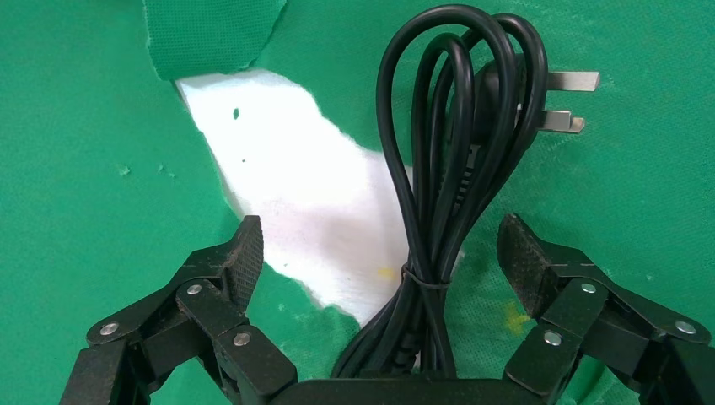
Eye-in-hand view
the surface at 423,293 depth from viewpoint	14.4 centimetres.
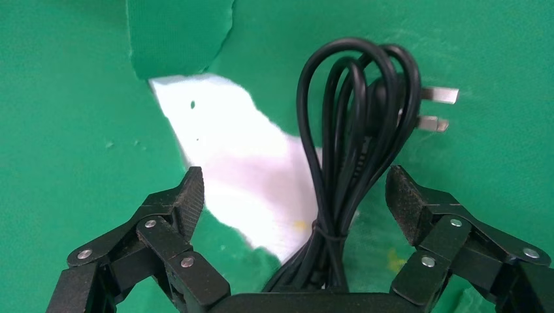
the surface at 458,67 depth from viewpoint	15.3 centimetres.
